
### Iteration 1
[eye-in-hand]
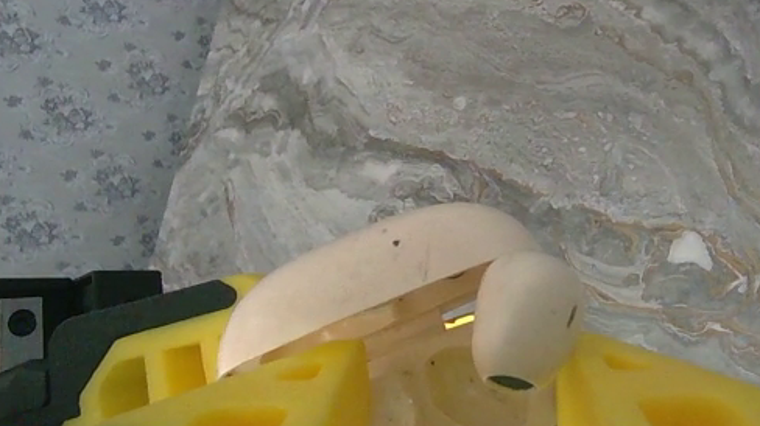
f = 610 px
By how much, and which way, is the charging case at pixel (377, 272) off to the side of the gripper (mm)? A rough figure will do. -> Left: 12 mm.

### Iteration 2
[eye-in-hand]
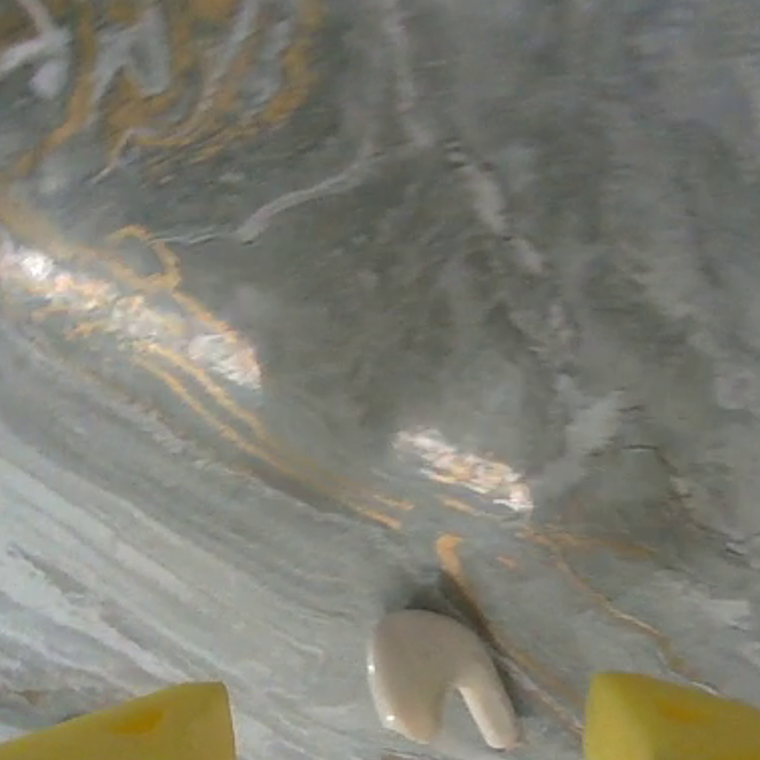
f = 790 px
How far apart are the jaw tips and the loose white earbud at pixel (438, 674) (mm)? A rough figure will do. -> About 21 mm.

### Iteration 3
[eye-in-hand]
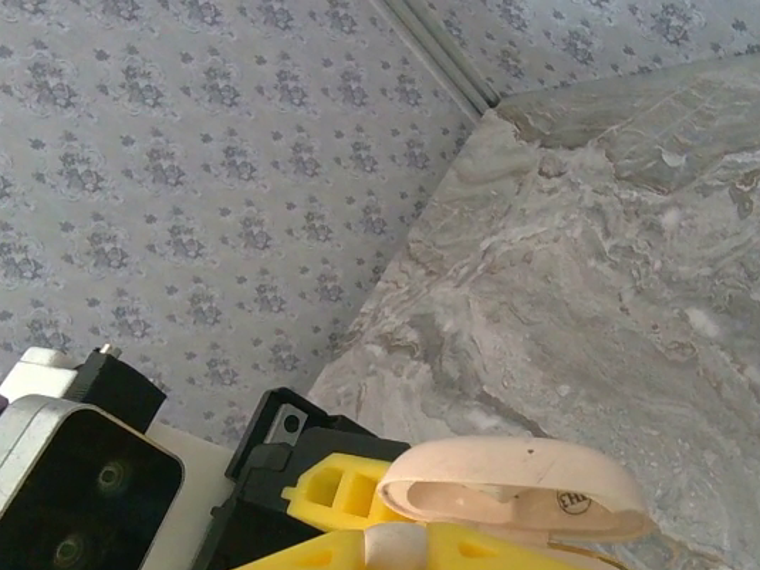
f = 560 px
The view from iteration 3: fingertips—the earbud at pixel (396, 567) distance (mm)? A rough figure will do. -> About 7 mm.
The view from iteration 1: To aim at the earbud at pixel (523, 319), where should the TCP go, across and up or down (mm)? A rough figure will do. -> Right: 8 mm / up: 19 mm.
